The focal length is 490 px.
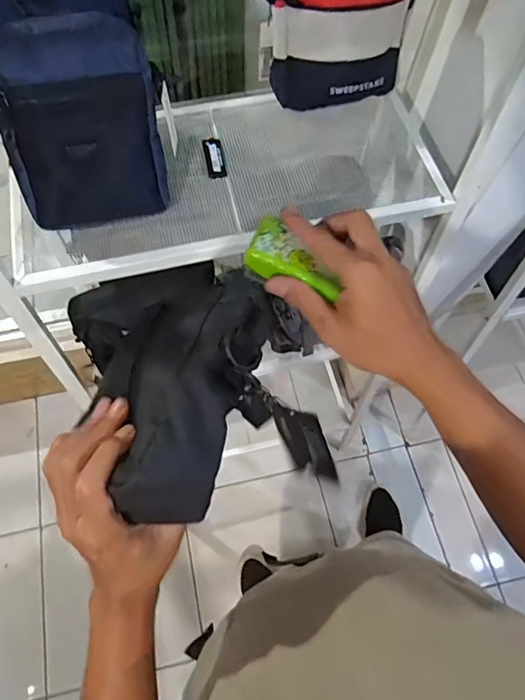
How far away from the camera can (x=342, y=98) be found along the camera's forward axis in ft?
2.10

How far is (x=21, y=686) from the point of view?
1344mm

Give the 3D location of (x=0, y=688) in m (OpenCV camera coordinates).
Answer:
(-0.706, 0.908, 1.335)

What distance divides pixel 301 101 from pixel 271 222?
34.3 centimetres

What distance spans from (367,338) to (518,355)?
1503mm

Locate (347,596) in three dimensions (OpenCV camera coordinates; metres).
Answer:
(0.061, 0.179, 0.367)

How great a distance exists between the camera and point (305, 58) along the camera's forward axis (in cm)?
60.0

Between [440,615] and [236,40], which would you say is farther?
[236,40]

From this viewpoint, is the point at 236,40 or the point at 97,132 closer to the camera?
the point at 97,132

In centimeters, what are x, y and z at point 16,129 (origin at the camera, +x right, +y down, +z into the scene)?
(-24.7, -22.2, 47.3)

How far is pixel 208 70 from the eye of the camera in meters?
1.07

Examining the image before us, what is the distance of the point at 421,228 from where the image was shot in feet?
2.76

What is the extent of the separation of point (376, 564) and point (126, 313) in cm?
48.0

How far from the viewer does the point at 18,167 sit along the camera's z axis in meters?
0.51

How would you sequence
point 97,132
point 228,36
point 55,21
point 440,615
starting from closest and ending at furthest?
point 440,615 < point 55,21 < point 97,132 < point 228,36

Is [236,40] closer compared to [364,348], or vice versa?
[364,348]

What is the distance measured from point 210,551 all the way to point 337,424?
0.51m

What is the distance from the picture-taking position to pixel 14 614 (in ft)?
4.59

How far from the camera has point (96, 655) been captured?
1.199 ft

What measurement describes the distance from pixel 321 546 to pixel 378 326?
1.18 meters

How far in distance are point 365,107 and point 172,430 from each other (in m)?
0.67

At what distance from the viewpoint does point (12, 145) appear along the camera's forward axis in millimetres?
489

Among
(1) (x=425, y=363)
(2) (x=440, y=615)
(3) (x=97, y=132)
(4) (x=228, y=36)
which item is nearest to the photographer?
(2) (x=440, y=615)
